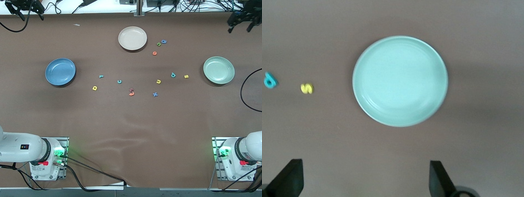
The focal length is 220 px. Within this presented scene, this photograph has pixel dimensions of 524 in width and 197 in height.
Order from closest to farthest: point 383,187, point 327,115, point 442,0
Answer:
point 442,0 → point 327,115 → point 383,187

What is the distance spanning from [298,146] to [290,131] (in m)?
0.044

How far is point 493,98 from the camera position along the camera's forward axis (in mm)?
493

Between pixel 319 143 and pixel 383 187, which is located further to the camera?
pixel 383 187

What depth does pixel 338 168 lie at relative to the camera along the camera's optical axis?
1.841 ft

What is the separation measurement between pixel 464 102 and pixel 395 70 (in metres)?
0.174

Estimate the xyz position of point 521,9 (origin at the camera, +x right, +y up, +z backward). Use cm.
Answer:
(25.4, 17.5, -42.6)

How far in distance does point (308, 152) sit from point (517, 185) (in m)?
0.544

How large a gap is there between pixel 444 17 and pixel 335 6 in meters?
0.221

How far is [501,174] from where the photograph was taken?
0.567 meters

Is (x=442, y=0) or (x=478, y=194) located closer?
(x=442, y=0)

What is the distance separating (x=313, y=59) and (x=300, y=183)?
1.183ft

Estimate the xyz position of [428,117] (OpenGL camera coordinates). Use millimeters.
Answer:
(82, -43, -508)

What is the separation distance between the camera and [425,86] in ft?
1.560

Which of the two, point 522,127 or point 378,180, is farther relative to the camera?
point 378,180

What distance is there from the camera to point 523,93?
1.607ft

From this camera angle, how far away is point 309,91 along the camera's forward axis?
48.1cm

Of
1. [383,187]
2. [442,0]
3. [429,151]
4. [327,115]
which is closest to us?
[442,0]

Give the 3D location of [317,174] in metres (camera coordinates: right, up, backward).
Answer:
(-0.199, -0.200, -0.568)

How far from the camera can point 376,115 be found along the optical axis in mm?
488

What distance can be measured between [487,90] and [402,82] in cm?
18.9

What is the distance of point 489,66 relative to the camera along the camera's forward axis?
0.467 meters

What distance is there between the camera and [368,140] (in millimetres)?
531
